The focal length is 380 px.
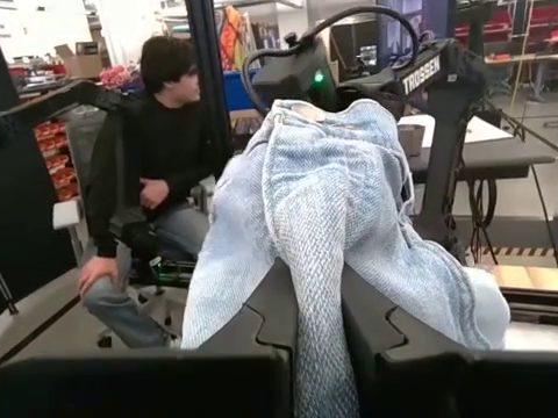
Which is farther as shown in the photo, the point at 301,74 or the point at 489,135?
the point at 489,135

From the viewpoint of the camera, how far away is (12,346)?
2098 millimetres

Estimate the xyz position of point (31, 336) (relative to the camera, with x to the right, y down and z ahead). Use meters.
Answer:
(-1.459, 0.752, 2.169)

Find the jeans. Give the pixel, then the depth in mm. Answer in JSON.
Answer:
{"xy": [319, 232], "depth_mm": 91}

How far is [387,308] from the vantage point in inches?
2.89

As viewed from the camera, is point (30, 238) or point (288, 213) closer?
point (288, 213)

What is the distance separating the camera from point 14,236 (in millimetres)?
2302

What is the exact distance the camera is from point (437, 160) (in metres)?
0.593

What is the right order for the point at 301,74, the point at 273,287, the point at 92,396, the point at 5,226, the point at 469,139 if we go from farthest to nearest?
the point at 5,226 > the point at 469,139 > the point at 301,74 > the point at 273,287 > the point at 92,396

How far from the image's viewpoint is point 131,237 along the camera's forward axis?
818 mm

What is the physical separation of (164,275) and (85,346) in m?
1.541

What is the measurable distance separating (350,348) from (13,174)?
2739 millimetres

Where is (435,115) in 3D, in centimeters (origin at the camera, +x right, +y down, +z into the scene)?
(23.8, -14.3, 57.4)

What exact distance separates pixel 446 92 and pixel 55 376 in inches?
24.13

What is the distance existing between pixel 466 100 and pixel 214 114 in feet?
1.278

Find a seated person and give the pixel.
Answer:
(159, 163)

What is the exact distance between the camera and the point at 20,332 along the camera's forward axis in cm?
220.3

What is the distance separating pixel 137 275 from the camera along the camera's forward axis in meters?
0.875

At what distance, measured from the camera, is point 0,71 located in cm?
210.0
